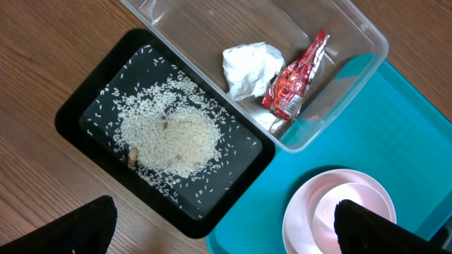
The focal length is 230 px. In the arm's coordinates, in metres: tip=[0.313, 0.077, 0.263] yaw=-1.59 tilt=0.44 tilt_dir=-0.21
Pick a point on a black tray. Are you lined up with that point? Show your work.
Black tray: at (195, 225)
Going straight down, the gripper lands at: (211, 145)
Error right in the picture: about -0.024 m
Error up in the picture: about -0.125 m
Picture right, in the arm's axes = (cos(yaw), sin(yaw)) = (cos(-1.59), sin(-1.59)) = (-0.019, -1.000)
Picture up, in the arm's axes = (-sin(yaw), cos(yaw)) = (1.000, -0.019)
Move = error right * picture right + error up * picture up = -0.024 * (-0.019, -1.000) + (-0.125) * (1.000, -0.019) = (-0.125, 0.026) m
New position = tip + move = (0.313, 0.077) + (-0.125, 0.026) = (0.188, 0.103) m
Length of the move = sqrt((-0.125)^2 + 0.026^2) = 0.128 m
Lined up (within 0.02 m)? 0.128 >= 0.02, so no
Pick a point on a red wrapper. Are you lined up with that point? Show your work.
Red wrapper: at (283, 99)
Going straight down, the gripper lands at: (211, 145)
Error right in the picture: about 0.106 m
Error up in the picture: about 0.071 m
Picture right, in the arm's axes = (cos(yaw), sin(yaw)) = (cos(-1.59), sin(-1.59)) = (-0.019, -1.000)
Picture up, in the arm's axes = (-sin(yaw), cos(yaw)) = (1.000, -0.019)
Move = error right * picture right + error up * picture up = 0.106 * (-0.019, -1.000) + 0.071 * (1.000, -0.019) = (0.069, -0.107) m
New position = tip + move = (0.313, 0.077) + (0.069, -0.107) = (0.382, -0.030) m
Length of the move = sqrt(0.069^2 + (-0.107)^2) = 0.127 m
Lined up (within 0.02 m)? 0.127 >= 0.02, so no
